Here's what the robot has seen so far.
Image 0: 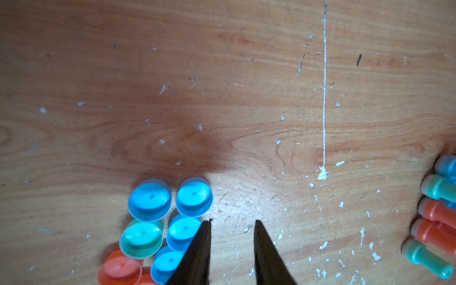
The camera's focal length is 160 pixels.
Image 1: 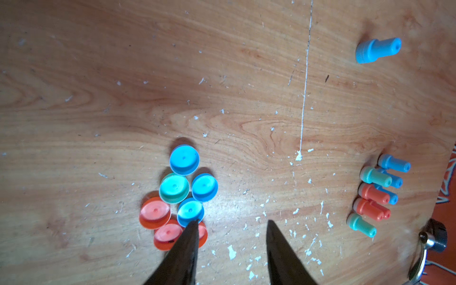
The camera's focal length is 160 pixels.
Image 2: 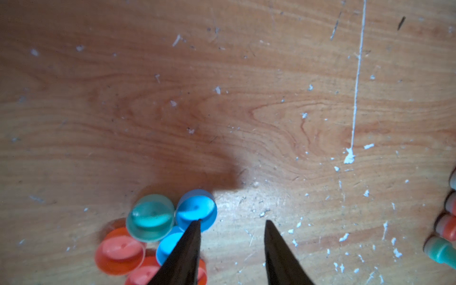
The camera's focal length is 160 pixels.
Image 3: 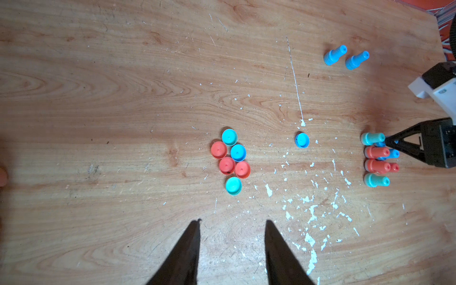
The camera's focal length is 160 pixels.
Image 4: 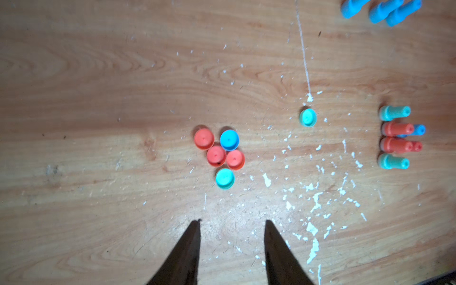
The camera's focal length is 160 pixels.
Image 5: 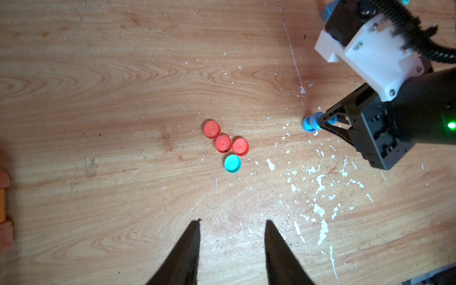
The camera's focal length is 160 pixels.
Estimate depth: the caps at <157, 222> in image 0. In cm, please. Its depth is about 11.5 centimeters.
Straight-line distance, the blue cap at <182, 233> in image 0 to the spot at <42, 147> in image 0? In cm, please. Around 10.0 centimeters, point to point.
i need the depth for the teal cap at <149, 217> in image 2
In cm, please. Depth: 9.6 centimeters.
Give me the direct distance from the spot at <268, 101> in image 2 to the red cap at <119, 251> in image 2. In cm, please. 12.9 centimeters or so.
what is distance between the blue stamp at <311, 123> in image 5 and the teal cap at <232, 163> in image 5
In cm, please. Around 14.5 centimeters, point to point.
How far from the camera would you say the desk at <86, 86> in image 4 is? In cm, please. Maybe 18.2 centimeters.
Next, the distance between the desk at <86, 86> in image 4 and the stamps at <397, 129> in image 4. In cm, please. Approximately 46.0 centimeters.
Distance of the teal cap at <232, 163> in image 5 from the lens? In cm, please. Roughly 24.6 centimeters.
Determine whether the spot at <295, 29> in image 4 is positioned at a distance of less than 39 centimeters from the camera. yep
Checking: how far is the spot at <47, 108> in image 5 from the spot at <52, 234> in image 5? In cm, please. Best guess: 15.2 centimeters.
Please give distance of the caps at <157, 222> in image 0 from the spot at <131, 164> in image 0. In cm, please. 4.4 centimeters
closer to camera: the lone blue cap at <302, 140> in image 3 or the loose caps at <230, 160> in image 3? The loose caps sits closer.
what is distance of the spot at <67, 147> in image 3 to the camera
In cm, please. Its depth is about 20.9 centimeters.
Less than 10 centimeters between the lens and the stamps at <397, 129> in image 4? nope
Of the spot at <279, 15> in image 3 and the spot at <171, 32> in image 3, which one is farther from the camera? the spot at <279, 15> in image 3
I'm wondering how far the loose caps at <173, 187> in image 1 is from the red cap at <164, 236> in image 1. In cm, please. Looks like 4.8 centimeters.
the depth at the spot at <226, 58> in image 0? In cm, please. I'd estimate 10.9 centimeters.
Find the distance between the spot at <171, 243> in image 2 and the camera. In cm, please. It's about 10.5 centimeters away.
